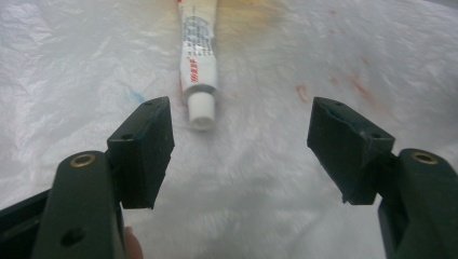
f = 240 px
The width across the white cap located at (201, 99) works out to 1.3 cm.
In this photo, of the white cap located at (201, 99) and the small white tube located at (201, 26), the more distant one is the small white tube.
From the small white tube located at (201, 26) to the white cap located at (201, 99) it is 6.4 cm.
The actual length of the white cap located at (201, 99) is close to 2.1 cm.
